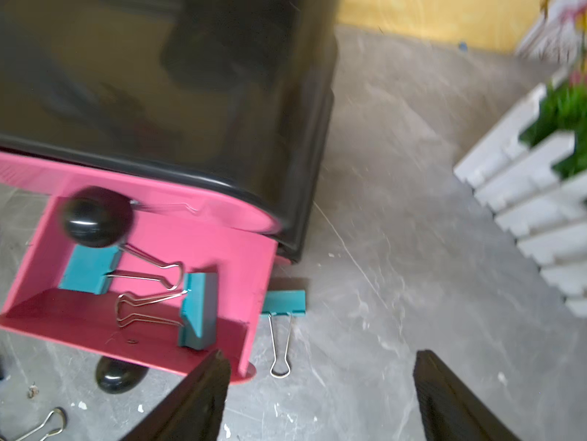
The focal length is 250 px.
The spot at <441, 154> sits 31.0 centimeters from the camera.
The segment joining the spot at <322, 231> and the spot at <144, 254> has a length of 17.4 centimeters.
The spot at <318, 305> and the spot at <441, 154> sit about 24.0 centimeters from each other.
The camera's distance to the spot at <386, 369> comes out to 24.3 centimeters.
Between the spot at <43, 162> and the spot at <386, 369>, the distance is 29.1 centimeters.
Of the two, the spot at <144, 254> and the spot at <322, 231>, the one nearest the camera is the spot at <144, 254>.
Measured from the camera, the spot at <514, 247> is 26.9 centimeters away.
